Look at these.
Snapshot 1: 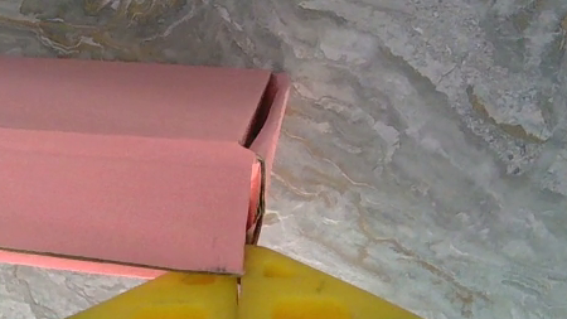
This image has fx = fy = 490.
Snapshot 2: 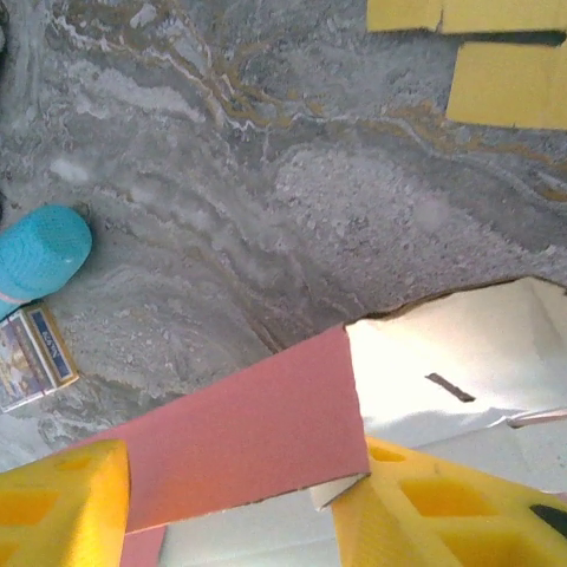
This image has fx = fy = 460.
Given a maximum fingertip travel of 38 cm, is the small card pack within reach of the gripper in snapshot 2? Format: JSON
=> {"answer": true}
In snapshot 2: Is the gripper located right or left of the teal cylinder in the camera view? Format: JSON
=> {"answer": "right"}
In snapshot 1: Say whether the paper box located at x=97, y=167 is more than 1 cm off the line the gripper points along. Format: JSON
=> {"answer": true}
